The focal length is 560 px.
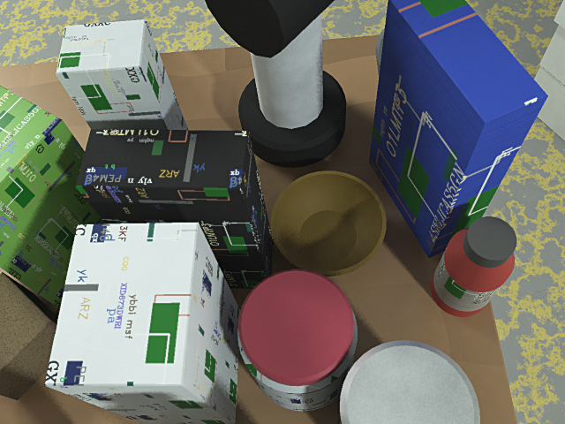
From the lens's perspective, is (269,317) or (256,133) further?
(256,133)

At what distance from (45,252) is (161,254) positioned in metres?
0.129

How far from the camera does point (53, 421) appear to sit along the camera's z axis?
0.413 meters

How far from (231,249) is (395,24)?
17.7 centimetres

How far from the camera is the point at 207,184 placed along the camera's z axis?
30.4 centimetres

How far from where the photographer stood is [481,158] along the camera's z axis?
1.059 ft

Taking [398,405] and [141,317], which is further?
[398,405]

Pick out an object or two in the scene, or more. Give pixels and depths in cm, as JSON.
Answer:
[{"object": "bowl", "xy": [328, 223], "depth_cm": 46.5}, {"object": "box", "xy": [147, 325], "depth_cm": 27.2}, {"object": "bottle", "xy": [474, 267], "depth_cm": 35.8}]

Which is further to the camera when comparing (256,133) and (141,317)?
(256,133)

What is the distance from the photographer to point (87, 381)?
0.262 meters

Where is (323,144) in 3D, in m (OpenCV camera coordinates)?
(0.035, -0.057, 0.474)

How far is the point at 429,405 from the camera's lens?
0.296 meters

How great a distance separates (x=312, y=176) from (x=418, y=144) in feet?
0.341

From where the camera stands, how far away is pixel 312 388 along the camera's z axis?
328mm

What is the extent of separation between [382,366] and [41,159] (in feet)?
0.757

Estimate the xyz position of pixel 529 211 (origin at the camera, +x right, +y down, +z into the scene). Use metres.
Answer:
(0.635, -0.001, 1.437)

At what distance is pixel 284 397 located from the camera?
0.349 metres

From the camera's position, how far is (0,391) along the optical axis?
397mm
